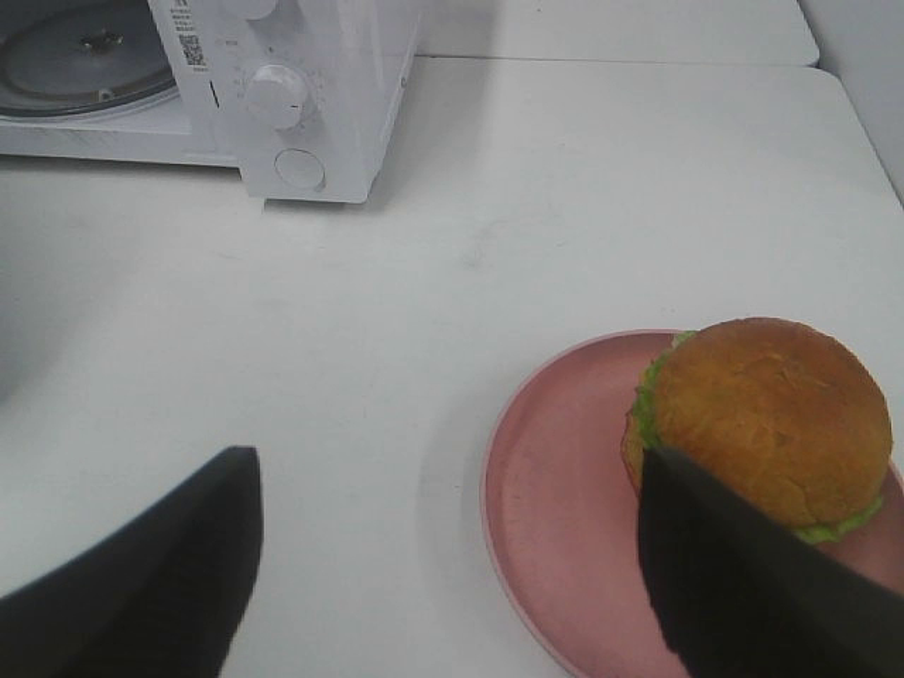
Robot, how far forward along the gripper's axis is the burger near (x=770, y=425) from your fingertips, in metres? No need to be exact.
0.16
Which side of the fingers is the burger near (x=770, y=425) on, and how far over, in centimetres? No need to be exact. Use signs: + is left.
-14
